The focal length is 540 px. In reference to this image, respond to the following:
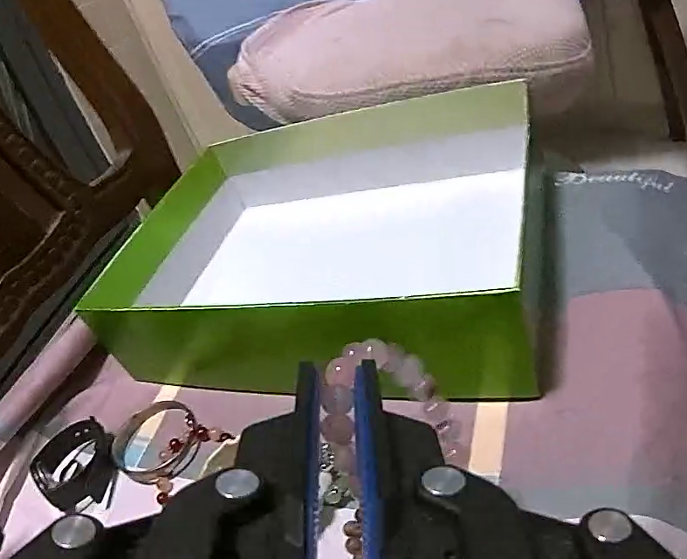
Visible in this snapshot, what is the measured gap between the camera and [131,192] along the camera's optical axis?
44.1cm

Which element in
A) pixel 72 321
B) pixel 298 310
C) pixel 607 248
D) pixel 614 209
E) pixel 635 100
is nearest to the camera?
pixel 298 310

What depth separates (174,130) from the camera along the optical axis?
4.901 ft

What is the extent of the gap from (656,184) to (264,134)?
1.005ft

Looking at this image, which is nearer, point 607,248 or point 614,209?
point 607,248

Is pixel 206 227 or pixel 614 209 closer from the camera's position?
pixel 614 209

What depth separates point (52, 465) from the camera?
0.301 meters

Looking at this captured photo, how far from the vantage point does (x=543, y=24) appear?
0.424 meters

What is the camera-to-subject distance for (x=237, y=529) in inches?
2.83

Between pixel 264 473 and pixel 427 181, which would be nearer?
pixel 264 473

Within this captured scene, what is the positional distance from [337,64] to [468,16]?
0.469 feet

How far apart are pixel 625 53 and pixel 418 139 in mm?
878

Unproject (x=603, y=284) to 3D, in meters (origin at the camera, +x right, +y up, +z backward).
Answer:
(0.143, -0.004, -0.272)

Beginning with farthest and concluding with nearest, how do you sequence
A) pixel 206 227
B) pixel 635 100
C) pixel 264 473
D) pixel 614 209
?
pixel 635 100 → pixel 206 227 → pixel 614 209 → pixel 264 473

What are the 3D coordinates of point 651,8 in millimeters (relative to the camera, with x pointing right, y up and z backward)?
(505, 431, -688)

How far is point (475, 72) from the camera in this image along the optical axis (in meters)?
0.400

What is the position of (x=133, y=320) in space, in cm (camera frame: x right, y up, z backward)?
(-12.2, -2.5, -29.9)

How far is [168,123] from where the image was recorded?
146.9 centimetres

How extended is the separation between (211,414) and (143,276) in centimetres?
12.4

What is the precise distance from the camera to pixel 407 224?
1.262ft

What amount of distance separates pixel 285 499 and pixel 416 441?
26 mm

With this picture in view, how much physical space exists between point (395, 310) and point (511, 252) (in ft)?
0.426

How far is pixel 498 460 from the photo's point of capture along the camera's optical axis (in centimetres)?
22.7
